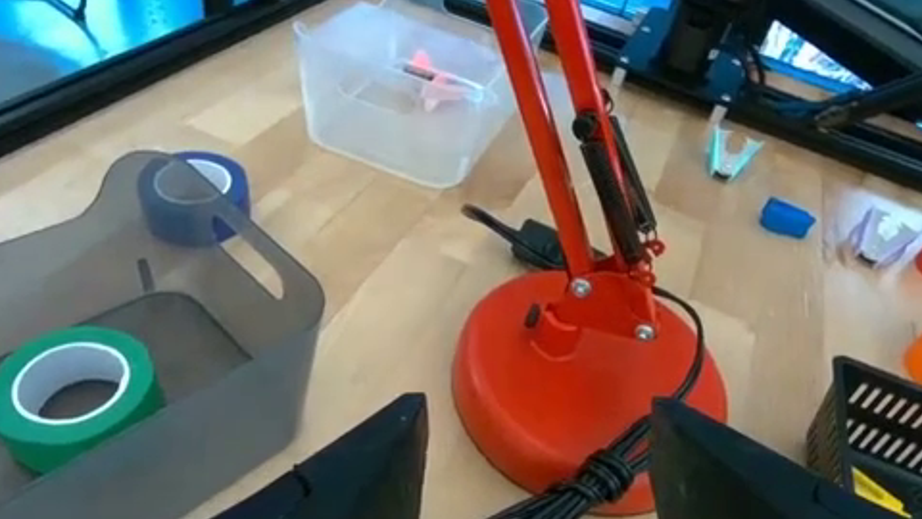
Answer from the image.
Prompt: left or right of the gripper, the blue tape roll at (x=194, y=191)?
Options: right | left
Response: left

Prompt: How much higher or lower than the tool line is the blue tape roll at (x=194, y=191), as seen by the wrist camera?
Response: up by 0.4 inches

Prompt: from the fingertips, is the green tape roll at (x=64, y=389) under 7 inches away
Options: Yes | No
Response: No

Prompt: How far past the fingertips, in the pointing direction, is the blue tape roll at (x=194, y=191)?
Options: 7.4 inches | 3.5 inches | 34.2 inches | 15.9 inches
Response: 7.4 inches

